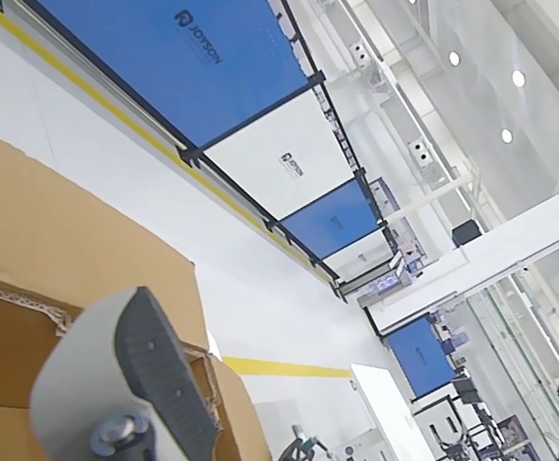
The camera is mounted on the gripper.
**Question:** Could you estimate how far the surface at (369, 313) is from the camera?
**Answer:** approx. 6.30 meters

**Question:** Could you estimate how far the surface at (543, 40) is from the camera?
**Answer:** approx. 5.58 meters

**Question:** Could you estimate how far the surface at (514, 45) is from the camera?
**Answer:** approx. 6.05 meters

